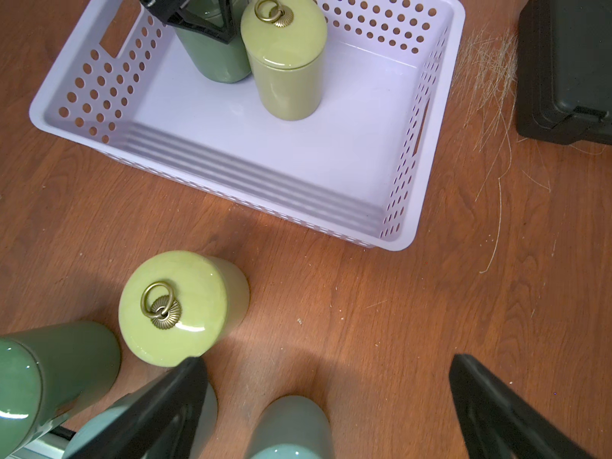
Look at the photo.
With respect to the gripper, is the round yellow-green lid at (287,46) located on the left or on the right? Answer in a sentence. I'm going with left.
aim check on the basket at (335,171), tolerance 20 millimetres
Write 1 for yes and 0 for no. 1
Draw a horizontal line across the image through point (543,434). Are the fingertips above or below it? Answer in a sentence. In the image, the fingertips are above point (543,434).
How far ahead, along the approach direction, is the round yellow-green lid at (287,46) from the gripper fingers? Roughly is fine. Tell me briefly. About 210 millimetres, forward only.
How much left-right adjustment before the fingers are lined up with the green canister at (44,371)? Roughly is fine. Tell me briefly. 204 millimetres to the left, more or less.
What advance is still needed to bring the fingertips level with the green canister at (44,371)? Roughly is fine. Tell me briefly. Roughly 55 millimetres.
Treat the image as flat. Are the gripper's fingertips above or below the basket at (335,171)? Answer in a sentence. In the image, the gripper's fingertips are below the basket at (335,171).
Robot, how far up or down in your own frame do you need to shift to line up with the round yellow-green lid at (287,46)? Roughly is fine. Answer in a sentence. That's 119 millimetres up, gripper frame.
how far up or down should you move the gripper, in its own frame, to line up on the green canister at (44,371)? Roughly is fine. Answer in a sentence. Move 80 millimetres down.
